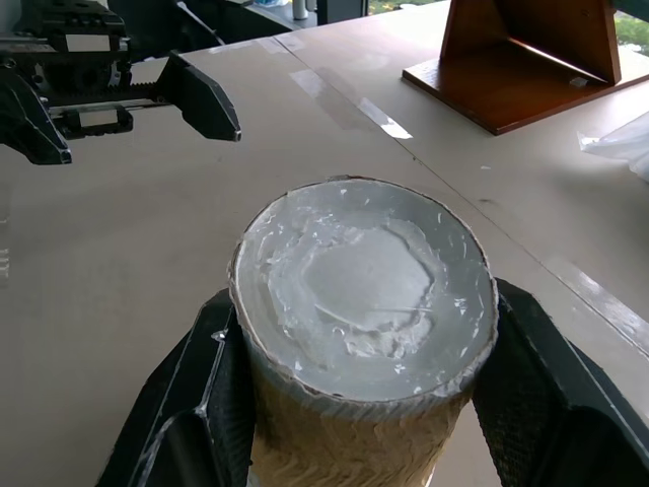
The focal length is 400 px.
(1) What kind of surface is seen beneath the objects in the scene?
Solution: A beige tabletop with clear tape on it
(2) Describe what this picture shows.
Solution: Black gripper fingers hold a tan, ridged cylinder with a pale grey top above a table, with another black gripper at the upper left and a brown wooden object at the upper right.
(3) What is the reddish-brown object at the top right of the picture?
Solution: A wooden stand or bracket
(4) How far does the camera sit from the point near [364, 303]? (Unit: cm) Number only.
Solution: 7.4
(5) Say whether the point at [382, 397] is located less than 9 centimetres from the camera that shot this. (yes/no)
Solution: Yes.
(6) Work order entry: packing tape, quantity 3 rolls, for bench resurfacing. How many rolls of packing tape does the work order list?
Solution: The work order lists 3 rolls of packing tape.
